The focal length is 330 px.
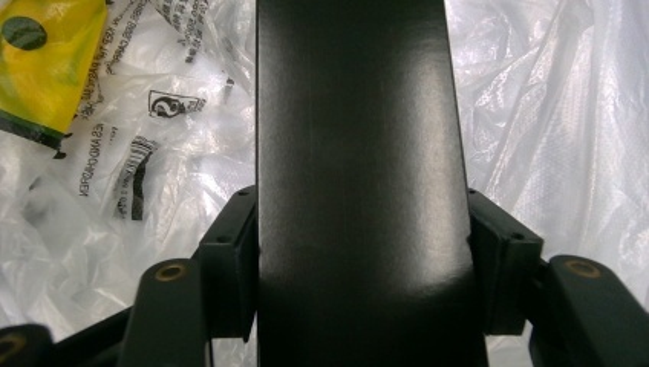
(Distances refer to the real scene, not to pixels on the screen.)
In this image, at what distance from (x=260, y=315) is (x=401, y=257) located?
3.0 cm

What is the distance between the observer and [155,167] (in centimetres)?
12.8

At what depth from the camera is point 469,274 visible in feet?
0.221

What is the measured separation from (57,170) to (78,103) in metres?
0.026

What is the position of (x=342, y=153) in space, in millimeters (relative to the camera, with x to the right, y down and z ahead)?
(4, -6, 69)

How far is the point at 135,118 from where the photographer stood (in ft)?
0.426

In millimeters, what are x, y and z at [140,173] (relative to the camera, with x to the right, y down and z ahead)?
(-71, -4, 127)

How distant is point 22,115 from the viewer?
10.9cm

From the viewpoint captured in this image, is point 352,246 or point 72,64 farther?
point 72,64

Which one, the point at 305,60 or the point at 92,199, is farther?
the point at 92,199

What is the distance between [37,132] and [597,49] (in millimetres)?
209

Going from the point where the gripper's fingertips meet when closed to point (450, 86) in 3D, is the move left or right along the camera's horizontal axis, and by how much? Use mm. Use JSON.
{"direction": "right", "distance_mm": 19}

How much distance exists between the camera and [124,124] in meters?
0.129

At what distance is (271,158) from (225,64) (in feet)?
0.278

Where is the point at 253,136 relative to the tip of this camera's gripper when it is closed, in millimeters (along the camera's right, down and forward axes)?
(-36, -25, 18)

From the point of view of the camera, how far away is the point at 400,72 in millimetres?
72

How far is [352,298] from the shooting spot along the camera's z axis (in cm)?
6.4

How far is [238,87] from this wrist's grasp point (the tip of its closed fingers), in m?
0.066

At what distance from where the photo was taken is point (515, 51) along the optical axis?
0.442 feet

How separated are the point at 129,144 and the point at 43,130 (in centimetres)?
2.6

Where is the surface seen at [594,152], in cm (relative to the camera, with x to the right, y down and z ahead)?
(10.3, -1.2, 12.6)

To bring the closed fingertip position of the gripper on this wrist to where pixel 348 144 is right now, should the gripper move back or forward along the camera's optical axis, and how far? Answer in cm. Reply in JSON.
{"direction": "back", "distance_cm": 4.3}

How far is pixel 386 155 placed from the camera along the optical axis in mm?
69

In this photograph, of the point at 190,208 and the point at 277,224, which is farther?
the point at 190,208

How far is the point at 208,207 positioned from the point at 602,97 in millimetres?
159
